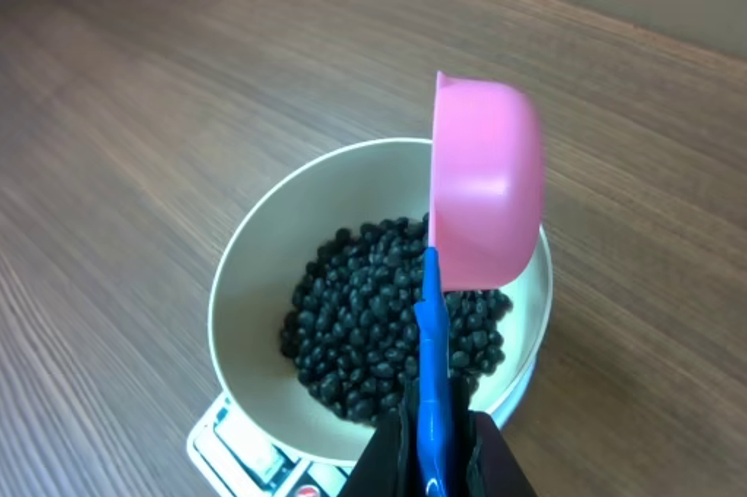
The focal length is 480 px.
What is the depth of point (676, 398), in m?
0.272
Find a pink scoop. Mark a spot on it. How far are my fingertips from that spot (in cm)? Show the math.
Where the fingertips would meet: at (440, 436), depth ≈ 9.5 cm
Pink scoop: at (486, 198), depth ≈ 14.0 cm
Ahead = object depth − fingertip depth = 14.0 − 9.5 = 4.5 cm
Right of the fingertips ≈ 1.3 cm
Down from the fingertips ≈ -5.4 cm
Straight-line distance = √(ahead² + right² + down²) = √(4.5² + 1.3² + (-5.4)²) = 7.1 cm
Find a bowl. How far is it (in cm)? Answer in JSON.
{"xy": [363, 184], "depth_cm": 28.1}
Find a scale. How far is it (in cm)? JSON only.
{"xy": [278, 488], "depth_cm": 27.3}
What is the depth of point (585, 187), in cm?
34.3
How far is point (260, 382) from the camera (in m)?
0.235
